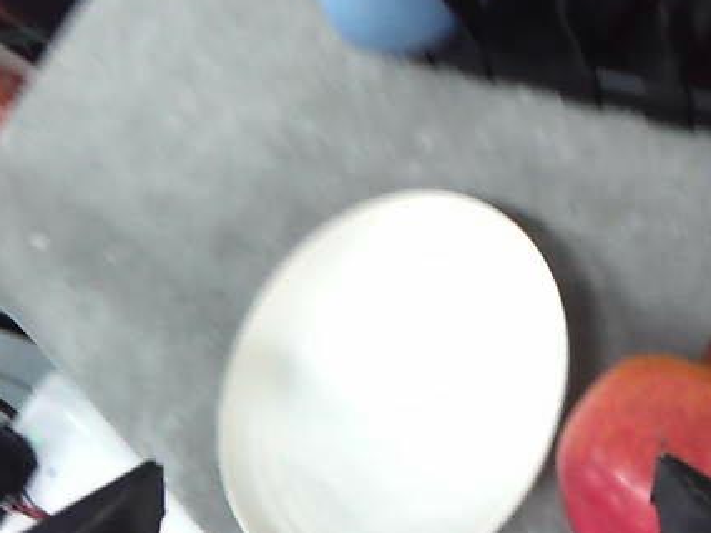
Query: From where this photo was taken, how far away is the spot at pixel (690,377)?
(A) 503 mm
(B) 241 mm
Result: B
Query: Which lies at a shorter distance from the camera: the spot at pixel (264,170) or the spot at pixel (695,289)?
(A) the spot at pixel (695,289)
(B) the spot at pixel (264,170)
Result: A
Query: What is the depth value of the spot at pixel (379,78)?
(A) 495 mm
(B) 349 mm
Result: A
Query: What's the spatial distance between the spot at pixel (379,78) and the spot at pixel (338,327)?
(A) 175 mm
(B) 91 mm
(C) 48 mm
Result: A
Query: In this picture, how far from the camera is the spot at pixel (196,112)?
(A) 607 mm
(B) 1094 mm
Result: A
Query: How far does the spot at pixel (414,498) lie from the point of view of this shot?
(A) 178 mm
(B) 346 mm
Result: B
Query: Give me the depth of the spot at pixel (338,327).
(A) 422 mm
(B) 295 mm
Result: A
